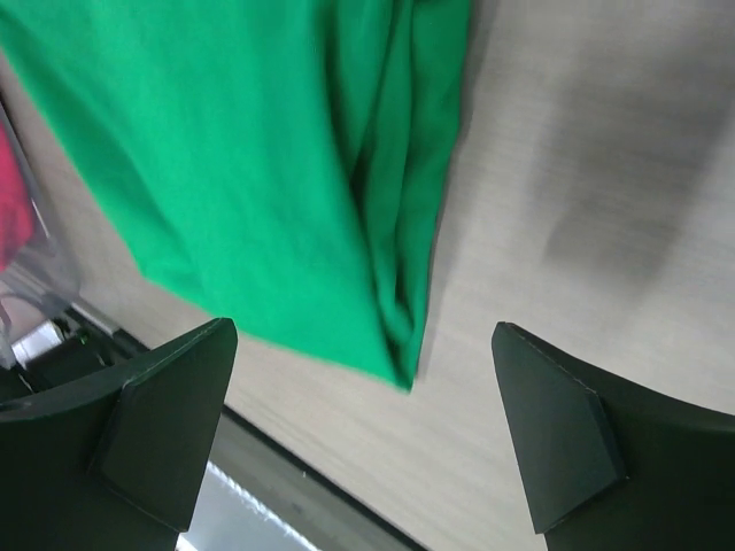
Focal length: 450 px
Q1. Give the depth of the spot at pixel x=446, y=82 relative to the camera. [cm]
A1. 15.0cm

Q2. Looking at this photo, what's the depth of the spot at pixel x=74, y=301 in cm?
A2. 48.5cm

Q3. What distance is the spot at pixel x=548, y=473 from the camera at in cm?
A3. 10.3cm

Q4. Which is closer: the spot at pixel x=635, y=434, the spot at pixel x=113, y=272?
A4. The spot at pixel x=635, y=434

